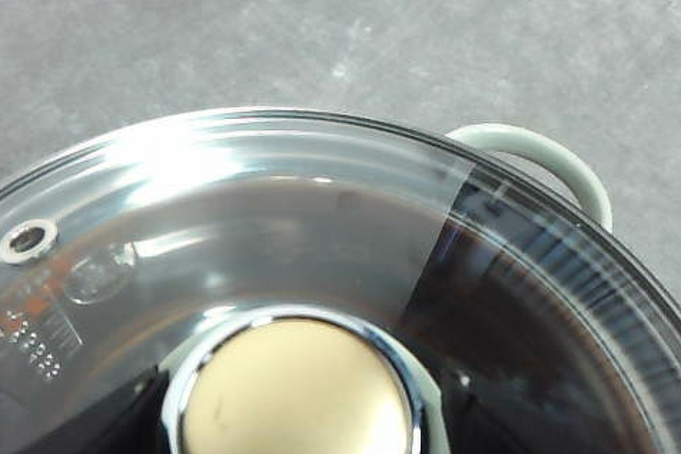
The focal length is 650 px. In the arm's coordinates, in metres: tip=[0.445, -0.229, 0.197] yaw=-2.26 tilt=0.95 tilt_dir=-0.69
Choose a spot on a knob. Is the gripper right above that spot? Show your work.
Knob: at (302, 433)
Spot straight below the gripper: (303, 385)
Offset right in the image ≈ 0.000 m
Offset up in the image ≈ -0.014 m
Image right, in the arm's axes = (cos(yaw), sin(yaw)) = (cos(-2.26), sin(-2.26)) = (-0.636, -0.772)
Image up, in the arm's axes = (-sin(yaw), cos(yaw)) = (0.772, -0.636)
Move = offset right × image right + offset up × image up = 0.000 × (-0.636, -0.772) + (-0.014) × (0.772, -0.636) = (-0.011, 0.009) m
Goal = tip + move = (0.445, -0.229) + (-0.011, 0.009) = (0.434, -0.220) m
Distance to move = √((-0.011)² + 0.009²) = 0.014 m
Lined up (within 0.02 m)? 0.014 < 0.02, so yes
